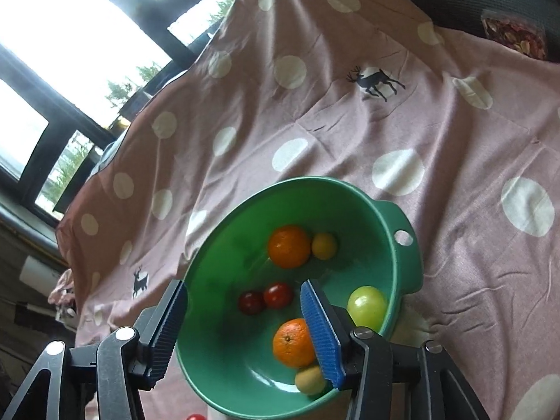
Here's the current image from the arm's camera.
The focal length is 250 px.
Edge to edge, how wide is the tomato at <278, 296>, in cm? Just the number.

3.1

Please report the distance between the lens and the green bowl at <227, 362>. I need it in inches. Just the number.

8.6

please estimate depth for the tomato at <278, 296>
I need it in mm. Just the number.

239

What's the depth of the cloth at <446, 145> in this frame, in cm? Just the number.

20.0

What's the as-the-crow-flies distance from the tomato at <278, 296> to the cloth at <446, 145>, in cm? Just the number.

24.3

